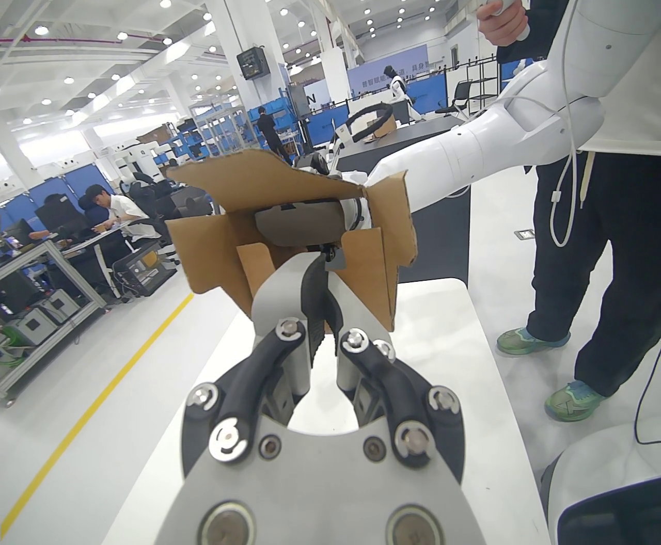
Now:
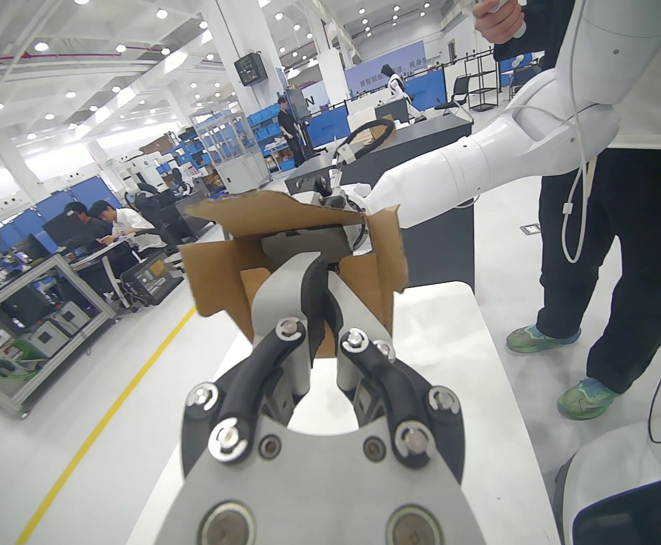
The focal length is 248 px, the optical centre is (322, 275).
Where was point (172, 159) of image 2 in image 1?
[170, 149]
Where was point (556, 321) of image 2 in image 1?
[547, 323]
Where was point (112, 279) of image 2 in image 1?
[104, 269]
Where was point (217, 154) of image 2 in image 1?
[216, 147]
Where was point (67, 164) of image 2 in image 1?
[63, 151]
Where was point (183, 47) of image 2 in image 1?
[185, 37]
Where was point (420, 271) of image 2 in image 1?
[415, 271]
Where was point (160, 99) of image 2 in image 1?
[160, 89]
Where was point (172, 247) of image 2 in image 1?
[166, 238]
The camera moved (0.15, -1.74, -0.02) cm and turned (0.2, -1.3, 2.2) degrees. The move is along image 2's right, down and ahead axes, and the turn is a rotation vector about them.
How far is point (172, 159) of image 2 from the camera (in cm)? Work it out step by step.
In image 1: (170, 149)
Lens distortion: small
Corrected for the turn = (170, 149) rotated by (-0.2, 1.3, -2.2) degrees = (173, 158)
Shift in x = 173 - 172 = 1 px, too small to triangulate
Depth by eye ~ 418.1 cm
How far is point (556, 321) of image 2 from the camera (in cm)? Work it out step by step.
In image 1: (547, 323)
Lens distortion: too large to triangulate
Depth by eye ~ 90.2 cm
